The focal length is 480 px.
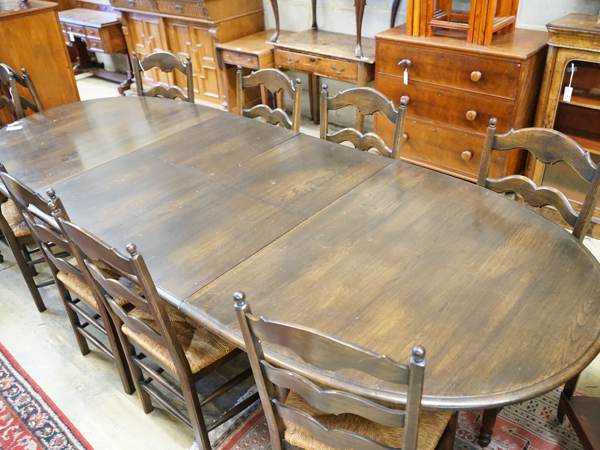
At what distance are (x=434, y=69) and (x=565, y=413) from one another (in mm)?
1908

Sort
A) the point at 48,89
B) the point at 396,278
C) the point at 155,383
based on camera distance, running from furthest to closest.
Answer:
the point at 48,89 → the point at 155,383 → the point at 396,278

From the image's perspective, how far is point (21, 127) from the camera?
96.5 inches

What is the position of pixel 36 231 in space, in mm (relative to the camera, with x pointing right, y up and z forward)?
(-959, -24, 1734)

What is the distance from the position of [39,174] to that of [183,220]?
2.65 ft

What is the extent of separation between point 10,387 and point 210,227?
123cm

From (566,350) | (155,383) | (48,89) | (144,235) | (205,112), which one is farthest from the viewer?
(48,89)

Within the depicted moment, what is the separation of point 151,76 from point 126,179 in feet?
10.8

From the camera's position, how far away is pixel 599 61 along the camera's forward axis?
2.27 metres

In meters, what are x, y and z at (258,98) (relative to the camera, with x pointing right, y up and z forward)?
(-0.37, 1.14, 4.30)

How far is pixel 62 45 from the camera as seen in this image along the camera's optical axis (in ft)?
10.5

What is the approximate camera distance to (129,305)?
1873 millimetres

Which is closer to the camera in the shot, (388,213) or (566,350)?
(566,350)

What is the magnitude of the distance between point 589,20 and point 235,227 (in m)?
2.07

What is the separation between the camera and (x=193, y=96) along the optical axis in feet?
9.52

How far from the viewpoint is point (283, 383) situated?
1087mm

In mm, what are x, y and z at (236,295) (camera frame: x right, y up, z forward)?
(-132, -145, 990)

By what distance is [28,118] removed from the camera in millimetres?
2550

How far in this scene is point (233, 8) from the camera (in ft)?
12.9

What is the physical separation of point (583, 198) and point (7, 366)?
9.99ft

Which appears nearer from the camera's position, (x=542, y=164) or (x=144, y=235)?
(x=144, y=235)

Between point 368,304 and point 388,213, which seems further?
point 388,213

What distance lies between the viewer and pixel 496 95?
8.55 feet
